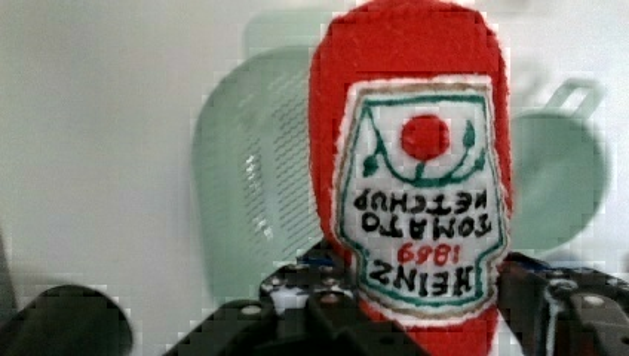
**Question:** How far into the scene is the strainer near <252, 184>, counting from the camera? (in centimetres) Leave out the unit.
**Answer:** 39.2

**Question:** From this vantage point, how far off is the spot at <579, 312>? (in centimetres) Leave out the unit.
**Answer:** 10.7

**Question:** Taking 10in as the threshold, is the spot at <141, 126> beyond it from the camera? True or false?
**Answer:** True.

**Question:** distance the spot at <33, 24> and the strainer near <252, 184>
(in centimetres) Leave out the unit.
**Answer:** 22.0

